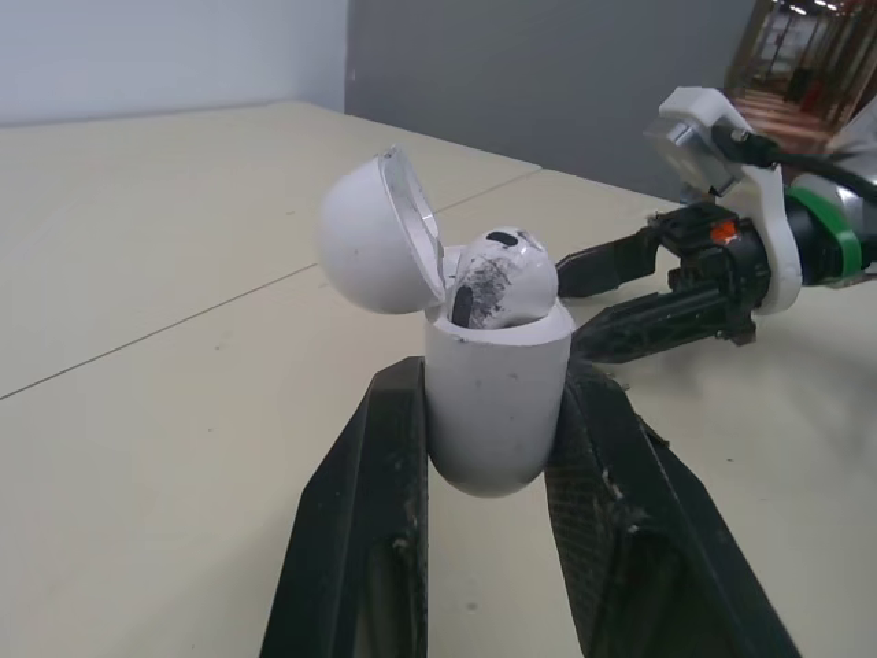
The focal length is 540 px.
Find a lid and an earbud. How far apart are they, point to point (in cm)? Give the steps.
Lid: pixel (378, 246), depth: about 7.1 cm
Earbud: pixel (507, 273), depth: about 7.1 cm
Offset across the image: about 1.7 cm
Depth offset = 7.1 - 7.1 = 0.0 cm
Total distance = sqrt(offset across the image^2 + depth offset^2) = sqrt(1.7^2 + 0.0^2) = 1.7 cm
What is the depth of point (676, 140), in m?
0.22
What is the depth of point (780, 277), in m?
0.23
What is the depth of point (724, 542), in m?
0.06
